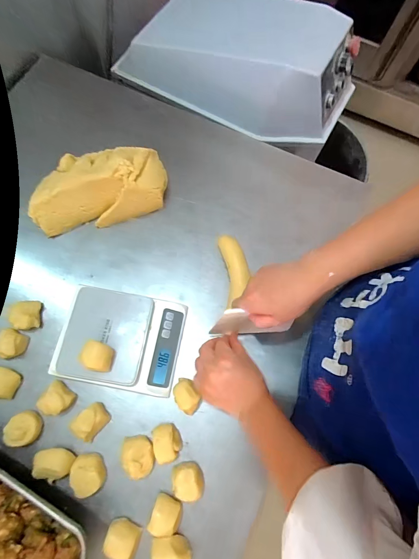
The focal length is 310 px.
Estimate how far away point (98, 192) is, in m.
0.530
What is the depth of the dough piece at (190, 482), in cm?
44.5
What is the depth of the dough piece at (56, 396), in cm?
47.5
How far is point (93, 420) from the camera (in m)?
0.440
